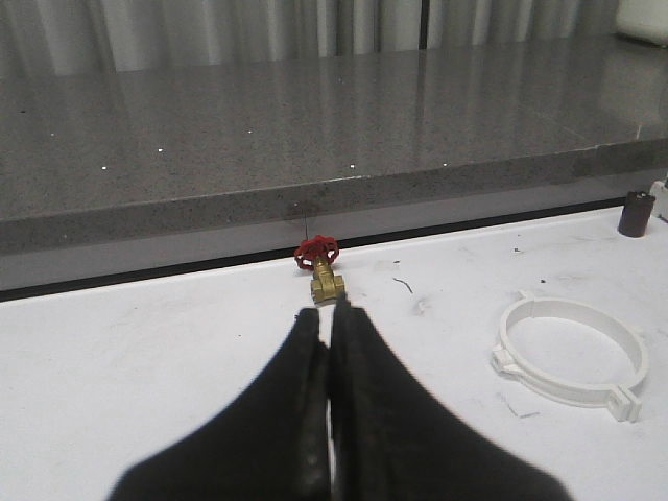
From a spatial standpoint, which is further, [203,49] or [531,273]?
[203,49]

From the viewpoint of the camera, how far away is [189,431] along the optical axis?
0.383m

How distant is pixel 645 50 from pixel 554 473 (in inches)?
41.38

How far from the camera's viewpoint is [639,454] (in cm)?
37.8

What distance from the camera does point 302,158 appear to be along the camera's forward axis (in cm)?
64.4

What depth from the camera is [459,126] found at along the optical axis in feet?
2.370

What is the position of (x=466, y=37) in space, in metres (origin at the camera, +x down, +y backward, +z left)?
(-0.449, -1.215, -0.309)

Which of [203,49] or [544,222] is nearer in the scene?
[544,222]

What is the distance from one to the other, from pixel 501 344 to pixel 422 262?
160mm

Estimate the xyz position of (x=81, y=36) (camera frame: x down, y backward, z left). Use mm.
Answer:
(-390, -1052, 516)

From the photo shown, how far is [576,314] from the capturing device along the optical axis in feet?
1.662

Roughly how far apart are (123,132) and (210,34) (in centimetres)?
42.3

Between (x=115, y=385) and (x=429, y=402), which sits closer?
(x=429, y=402)

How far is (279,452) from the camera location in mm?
66

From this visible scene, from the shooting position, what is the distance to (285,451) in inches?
2.59

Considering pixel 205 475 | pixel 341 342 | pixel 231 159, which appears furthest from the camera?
pixel 231 159

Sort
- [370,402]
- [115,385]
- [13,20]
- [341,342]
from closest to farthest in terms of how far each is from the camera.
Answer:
[370,402], [341,342], [115,385], [13,20]

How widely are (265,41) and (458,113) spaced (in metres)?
0.536

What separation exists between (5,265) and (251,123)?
0.368 meters

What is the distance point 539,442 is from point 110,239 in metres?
0.459

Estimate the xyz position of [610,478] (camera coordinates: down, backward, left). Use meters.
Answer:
(0.177, -0.363, -0.194)

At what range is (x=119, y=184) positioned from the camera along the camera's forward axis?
0.592m

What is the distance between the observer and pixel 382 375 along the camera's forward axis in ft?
0.293
